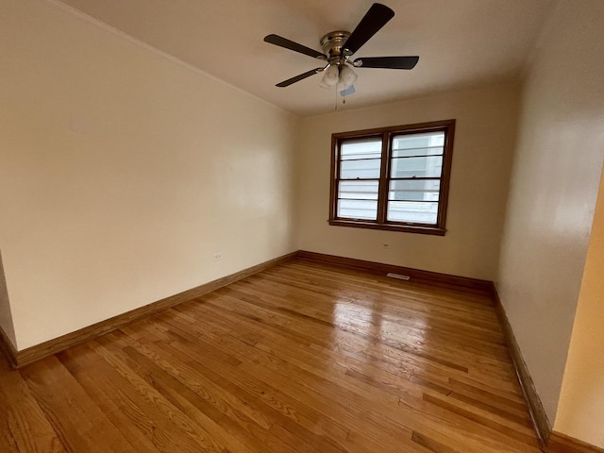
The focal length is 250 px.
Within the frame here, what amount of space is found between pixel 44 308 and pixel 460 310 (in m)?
3.78

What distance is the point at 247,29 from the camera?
2.02 m

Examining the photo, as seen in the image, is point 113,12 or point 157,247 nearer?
point 113,12

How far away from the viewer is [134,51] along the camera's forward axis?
2.18 m

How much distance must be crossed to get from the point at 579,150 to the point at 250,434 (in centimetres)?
223

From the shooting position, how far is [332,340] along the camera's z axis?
2113 mm

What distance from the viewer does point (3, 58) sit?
5.11ft

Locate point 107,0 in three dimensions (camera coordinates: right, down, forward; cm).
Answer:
(-136, -157, 171)

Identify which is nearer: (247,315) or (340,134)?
(247,315)

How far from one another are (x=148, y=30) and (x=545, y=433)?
374 centimetres

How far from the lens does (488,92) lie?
3.03 m

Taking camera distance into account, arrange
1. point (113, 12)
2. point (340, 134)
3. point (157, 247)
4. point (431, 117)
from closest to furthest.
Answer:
point (113, 12), point (157, 247), point (431, 117), point (340, 134)

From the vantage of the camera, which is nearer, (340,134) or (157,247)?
(157,247)

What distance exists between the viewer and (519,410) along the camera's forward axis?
1.45 metres

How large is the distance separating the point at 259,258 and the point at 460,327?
8.94 feet

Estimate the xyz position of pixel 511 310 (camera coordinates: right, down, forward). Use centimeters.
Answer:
(185, 75, 218)

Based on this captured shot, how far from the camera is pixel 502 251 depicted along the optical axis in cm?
289

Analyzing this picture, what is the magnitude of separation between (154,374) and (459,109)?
4270 millimetres

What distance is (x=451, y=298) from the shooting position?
9.87 feet

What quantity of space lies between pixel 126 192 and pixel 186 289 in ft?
3.98

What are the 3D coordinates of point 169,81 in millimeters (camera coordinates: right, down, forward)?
(-1323, -1446, 2457)

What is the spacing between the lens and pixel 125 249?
7.42ft

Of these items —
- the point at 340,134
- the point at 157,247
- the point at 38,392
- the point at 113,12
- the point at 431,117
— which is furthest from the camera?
the point at 340,134
